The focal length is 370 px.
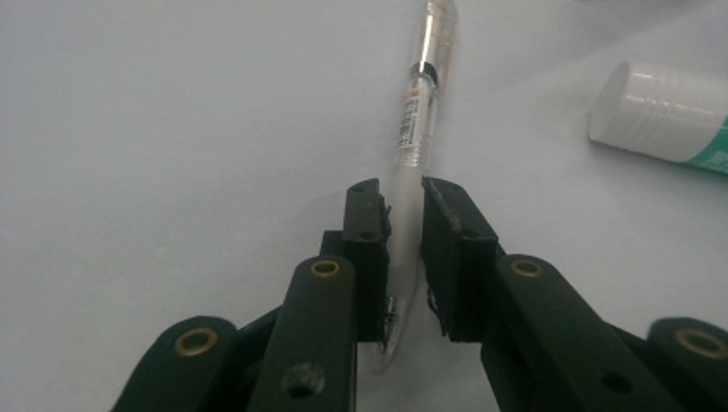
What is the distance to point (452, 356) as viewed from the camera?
9.6 centimetres

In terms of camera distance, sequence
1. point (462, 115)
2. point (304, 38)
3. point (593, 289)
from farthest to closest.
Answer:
point (304, 38)
point (462, 115)
point (593, 289)

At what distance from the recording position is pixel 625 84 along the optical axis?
0.11 meters

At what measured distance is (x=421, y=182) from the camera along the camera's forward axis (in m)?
0.10

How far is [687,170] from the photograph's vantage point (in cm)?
11.9

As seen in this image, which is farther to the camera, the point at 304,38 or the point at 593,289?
the point at 304,38

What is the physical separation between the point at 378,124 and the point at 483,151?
0.123 feet

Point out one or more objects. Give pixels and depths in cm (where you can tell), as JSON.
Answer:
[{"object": "white desk", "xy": [174, 129], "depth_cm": 13.7}, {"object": "clear-barrelled pen", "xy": [416, 112]}]

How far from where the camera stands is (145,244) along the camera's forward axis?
115 mm

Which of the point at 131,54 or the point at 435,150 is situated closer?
the point at 435,150

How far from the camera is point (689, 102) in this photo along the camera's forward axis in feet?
0.34

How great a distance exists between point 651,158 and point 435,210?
86mm

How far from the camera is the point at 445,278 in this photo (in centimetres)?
8.0

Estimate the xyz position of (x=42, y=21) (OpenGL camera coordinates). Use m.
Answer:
(-0.150, 0.086, -0.173)

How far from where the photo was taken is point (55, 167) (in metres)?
0.13

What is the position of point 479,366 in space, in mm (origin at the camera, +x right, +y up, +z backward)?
(29, -41, -94)

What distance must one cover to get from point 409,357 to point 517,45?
12.8 centimetres
